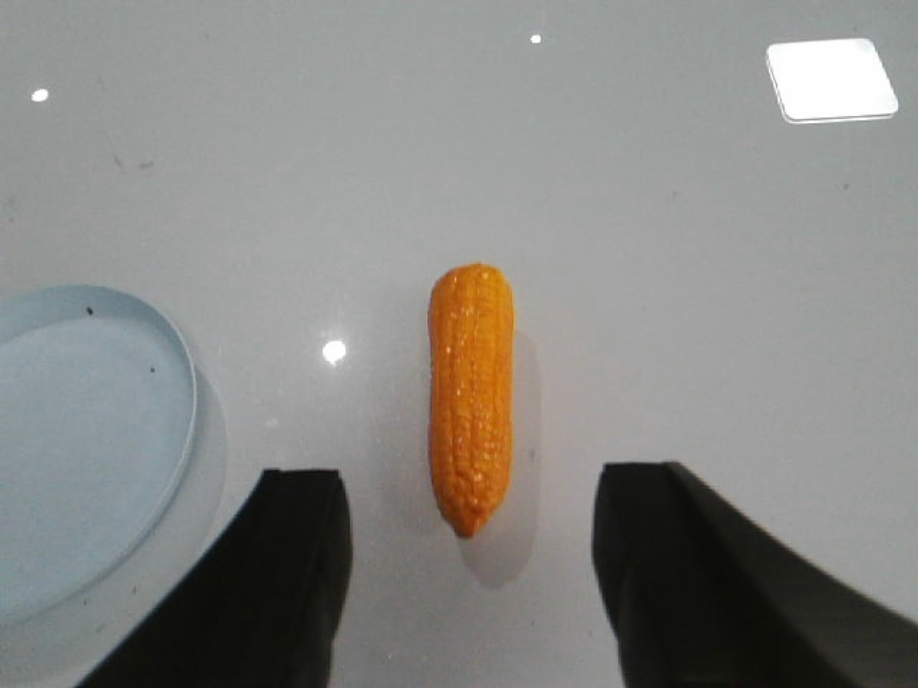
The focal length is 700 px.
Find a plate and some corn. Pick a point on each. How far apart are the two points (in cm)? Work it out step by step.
Plate: at (96, 371), depth: about 40.0 cm
Corn: at (469, 316), depth: about 34.5 cm
Difference in the image plane: about 21.1 cm
Depth difference = 40.0 - 34.5 = 5.5 cm
Total distance = sqrt(difference in the image plane^2 + depth difference^2) = sqrt(21.1^2 + 5.5^2) = 21.8 cm
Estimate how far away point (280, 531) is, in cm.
9.5
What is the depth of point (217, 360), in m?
0.398
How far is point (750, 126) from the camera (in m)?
0.451
